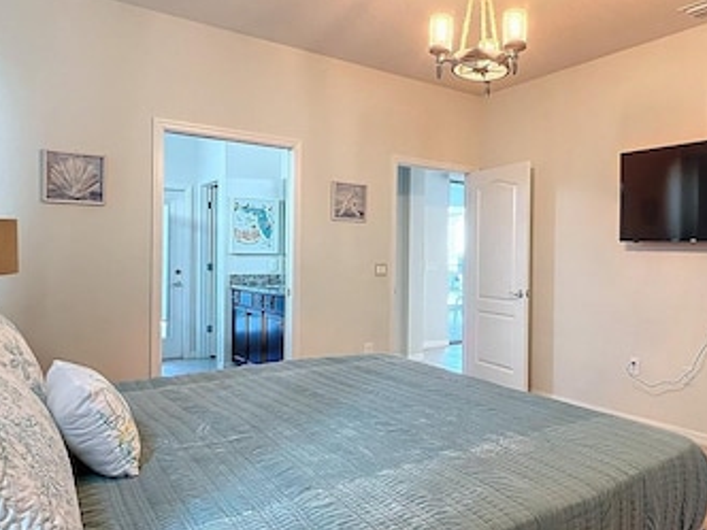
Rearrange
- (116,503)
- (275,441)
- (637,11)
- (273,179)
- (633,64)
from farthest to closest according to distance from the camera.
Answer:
(273,179) → (633,64) → (637,11) → (275,441) → (116,503)

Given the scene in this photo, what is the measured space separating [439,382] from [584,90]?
9.71 feet

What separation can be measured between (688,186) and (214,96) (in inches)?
128

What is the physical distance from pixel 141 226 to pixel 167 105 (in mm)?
815

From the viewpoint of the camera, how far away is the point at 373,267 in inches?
184

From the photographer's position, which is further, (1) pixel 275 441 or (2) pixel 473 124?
(2) pixel 473 124

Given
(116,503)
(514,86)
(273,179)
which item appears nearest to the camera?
(116,503)

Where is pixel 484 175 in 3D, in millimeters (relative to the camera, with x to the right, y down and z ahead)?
(1253, -831, 4937)

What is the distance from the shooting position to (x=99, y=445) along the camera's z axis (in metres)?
1.48

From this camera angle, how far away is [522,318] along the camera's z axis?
4500mm

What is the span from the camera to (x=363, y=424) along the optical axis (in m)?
1.80

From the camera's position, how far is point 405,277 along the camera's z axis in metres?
6.33

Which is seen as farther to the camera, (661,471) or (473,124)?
(473,124)

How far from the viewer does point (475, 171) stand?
16.7 ft

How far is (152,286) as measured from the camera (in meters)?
3.93

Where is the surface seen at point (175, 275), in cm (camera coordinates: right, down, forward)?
(-193, 12, 689)

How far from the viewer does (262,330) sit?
533 cm

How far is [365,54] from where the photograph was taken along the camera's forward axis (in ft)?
13.9

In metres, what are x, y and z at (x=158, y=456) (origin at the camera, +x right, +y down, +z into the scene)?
(-0.49, 0.51, 1.62)

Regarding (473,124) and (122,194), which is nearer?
(122,194)

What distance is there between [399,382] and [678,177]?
2394 mm

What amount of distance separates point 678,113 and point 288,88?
2.82 metres

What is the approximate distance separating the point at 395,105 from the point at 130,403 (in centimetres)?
334
